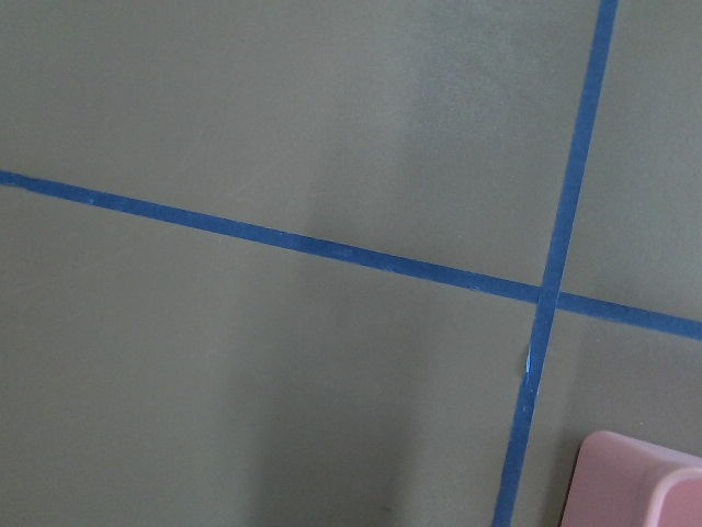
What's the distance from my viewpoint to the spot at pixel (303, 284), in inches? approx. 12.0in
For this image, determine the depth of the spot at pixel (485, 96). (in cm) approx. 30.1cm
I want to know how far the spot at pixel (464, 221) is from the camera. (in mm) approx. 297mm
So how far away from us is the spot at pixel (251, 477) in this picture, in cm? approx. 29.8cm
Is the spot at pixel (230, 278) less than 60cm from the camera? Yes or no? yes
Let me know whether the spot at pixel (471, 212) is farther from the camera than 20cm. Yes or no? yes
